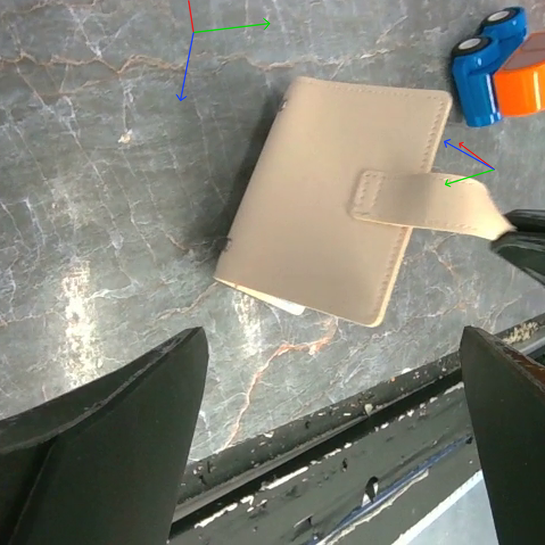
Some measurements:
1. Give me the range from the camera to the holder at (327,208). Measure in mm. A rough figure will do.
209
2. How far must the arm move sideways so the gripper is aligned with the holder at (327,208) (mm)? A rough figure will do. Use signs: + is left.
3
